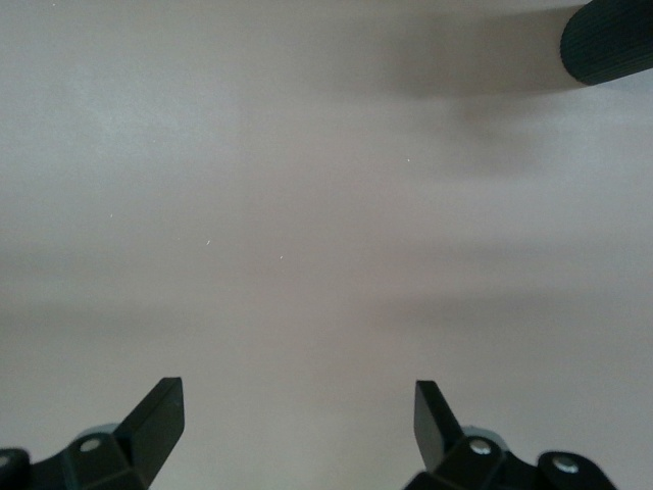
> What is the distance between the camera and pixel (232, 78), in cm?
48.8
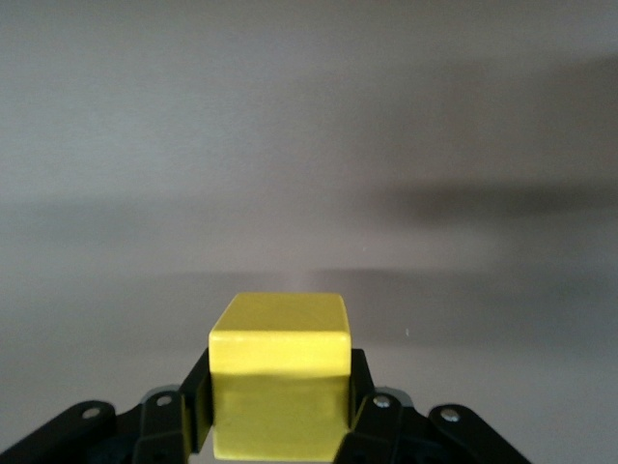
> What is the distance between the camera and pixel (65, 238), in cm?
25.9
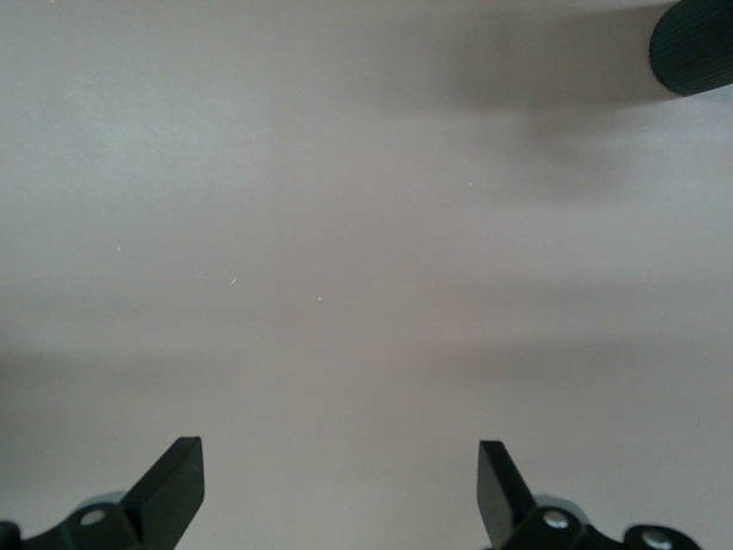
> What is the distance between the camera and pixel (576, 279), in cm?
53.1
